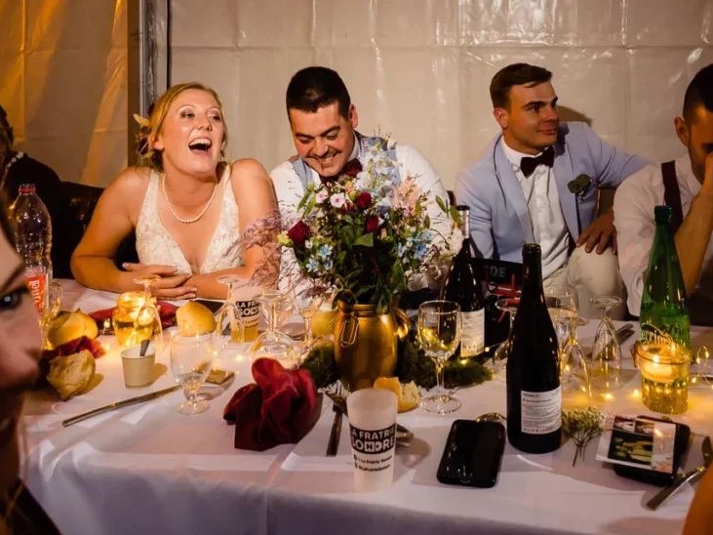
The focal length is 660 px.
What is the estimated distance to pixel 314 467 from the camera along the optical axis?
112 centimetres

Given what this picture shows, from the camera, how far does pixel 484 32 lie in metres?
3.09

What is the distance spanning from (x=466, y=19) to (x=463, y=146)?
59cm

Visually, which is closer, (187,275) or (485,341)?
(485,341)

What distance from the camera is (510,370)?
1.20 m

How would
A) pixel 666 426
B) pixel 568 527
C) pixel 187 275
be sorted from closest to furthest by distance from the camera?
pixel 568 527
pixel 666 426
pixel 187 275

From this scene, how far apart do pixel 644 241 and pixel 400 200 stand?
4.48 feet

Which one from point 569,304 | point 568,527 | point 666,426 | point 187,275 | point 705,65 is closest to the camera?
point 568,527

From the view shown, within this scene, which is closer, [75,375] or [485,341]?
[75,375]

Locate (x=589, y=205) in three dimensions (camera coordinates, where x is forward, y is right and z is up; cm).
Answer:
(325, 114, 30)

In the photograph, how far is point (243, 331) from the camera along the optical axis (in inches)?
66.5

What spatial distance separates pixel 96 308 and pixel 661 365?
1578 millimetres

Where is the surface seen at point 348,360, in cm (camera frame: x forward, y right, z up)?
(136, -2, -19)

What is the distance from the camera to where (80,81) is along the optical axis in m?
3.39

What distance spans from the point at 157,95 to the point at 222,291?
1620 millimetres

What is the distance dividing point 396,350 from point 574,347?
1.25 feet

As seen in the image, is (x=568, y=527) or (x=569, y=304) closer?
(x=568, y=527)

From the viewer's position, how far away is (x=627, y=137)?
3079 millimetres

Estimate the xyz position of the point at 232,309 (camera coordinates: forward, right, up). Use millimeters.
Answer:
(1653, -313, -107)

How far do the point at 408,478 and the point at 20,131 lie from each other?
3192 millimetres

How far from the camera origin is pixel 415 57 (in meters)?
3.17

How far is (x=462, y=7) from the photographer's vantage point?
309 centimetres

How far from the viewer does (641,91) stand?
3.01m
